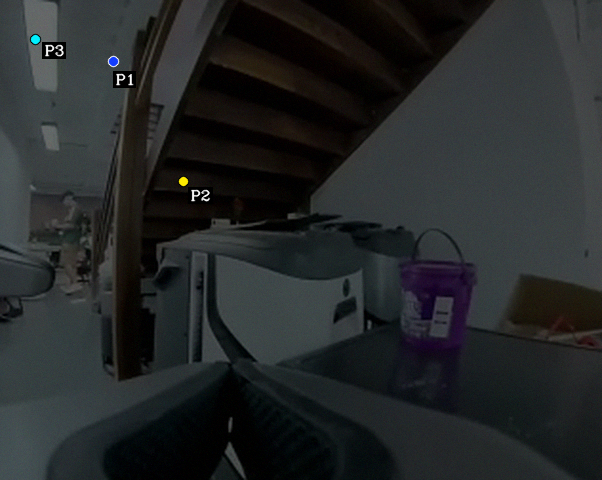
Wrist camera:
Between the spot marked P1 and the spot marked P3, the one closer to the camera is the spot marked P3.
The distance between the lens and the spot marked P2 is 1.62 metres.
